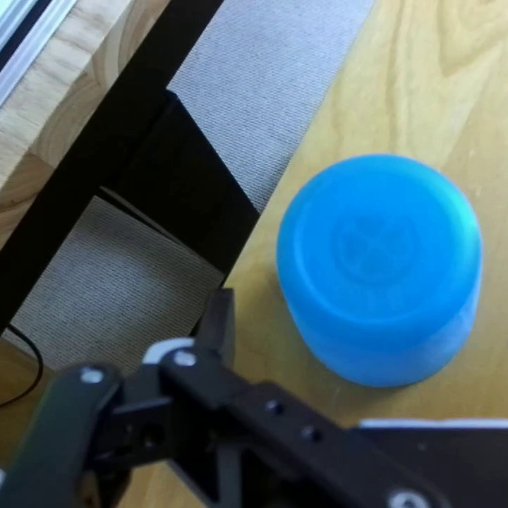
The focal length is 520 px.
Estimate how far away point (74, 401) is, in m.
0.099
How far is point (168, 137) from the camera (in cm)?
45.9
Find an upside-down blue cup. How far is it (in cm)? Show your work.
Pixel: (380, 260)
Edge pixels: (276, 271), (481, 271)
Size in the image = 481 − 276 = 205 px
Real size ≈ 5.5 cm
Distance = focal length × real size / size in the image = 520 × 5.5 / 205 = 14.0 cm
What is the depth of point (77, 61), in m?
0.326
